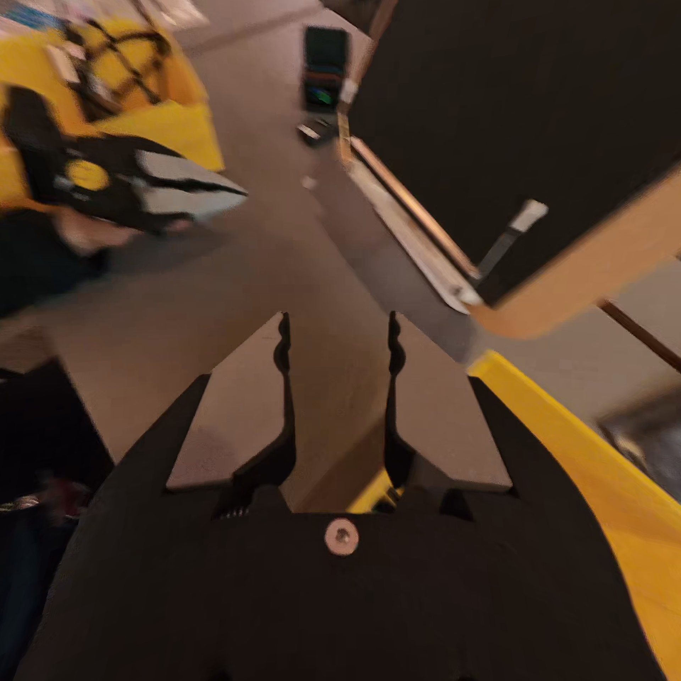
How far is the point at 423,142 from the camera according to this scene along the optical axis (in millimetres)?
287

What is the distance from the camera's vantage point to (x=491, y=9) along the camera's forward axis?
230 mm

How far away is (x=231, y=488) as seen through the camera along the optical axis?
6.2 cm

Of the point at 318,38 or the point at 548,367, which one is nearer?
the point at 548,367

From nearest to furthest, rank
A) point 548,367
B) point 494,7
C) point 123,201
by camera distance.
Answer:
point 494,7 → point 123,201 → point 548,367

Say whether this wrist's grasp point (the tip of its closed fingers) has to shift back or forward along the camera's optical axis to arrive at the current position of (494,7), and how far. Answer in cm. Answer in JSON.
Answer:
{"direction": "forward", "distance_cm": 7.5}

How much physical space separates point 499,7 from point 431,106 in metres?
0.07

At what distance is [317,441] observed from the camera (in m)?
0.31

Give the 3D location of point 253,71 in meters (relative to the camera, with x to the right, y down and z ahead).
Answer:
(-0.165, -0.507, 0.539)

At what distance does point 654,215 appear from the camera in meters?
0.20

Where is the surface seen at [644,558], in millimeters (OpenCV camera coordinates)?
(250, 179, 235)

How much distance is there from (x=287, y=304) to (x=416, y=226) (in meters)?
0.18

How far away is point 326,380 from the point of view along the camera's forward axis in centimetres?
33.5

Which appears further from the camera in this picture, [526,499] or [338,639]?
[526,499]

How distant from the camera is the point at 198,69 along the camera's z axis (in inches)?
20.91

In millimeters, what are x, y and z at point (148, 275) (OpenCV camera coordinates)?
(-250, -85, 371)

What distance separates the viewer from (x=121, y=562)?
0.05 meters

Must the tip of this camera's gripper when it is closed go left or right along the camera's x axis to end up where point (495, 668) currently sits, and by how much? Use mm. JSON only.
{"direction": "right", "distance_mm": 21}

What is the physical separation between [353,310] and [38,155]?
0.30 meters

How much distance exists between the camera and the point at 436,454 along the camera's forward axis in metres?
0.07

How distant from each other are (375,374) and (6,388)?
23.57 inches

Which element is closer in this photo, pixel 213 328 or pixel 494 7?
pixel 494 7

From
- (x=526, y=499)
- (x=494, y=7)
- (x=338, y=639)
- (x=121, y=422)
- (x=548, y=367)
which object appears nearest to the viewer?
(x=338, y=639)

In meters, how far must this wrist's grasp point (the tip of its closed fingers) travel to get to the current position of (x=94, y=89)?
0.52

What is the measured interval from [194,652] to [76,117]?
0.68 m

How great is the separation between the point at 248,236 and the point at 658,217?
16.10 inches

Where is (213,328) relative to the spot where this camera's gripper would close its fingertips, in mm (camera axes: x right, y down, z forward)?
(-155, -1, 197)
